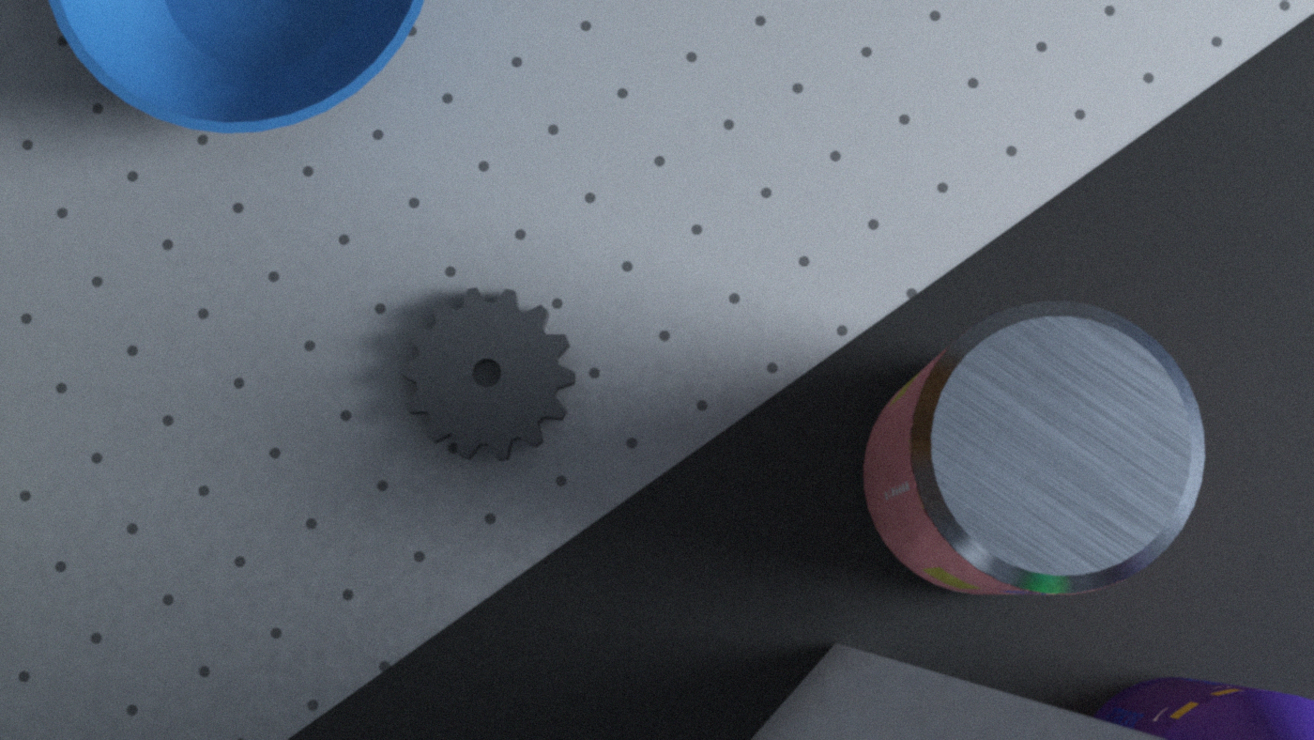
depth from camera for the gear at 478,346
Measure in centimetres. Format: JSON
Answer: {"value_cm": 57.0}
Is it more than 20 centimeters from the camera to the can at 1037,454? Format: JSON
Answer: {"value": true}
What is the depth value of the surface at 900,545 in centimetres? Format: JSON
Answer: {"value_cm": 53.7}
Need depth of the surface at 1066,700 from the camera. Measure in centimetres. Format: JSON
Answer: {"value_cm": 56.7}
Depth of the surface at 973,516 from the viewer in centimetres? Format: JSON
Answer: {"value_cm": 45.1}
How far apart, point to point, are the surface at 1066,700 and the gear at 478,346 in centimetres? Format: JSON
Answer: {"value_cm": 19.2}
How far away does the surface at 189,89 sit from the point where this was shot in centimetres? Format: JSON
Answer: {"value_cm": 57.3}
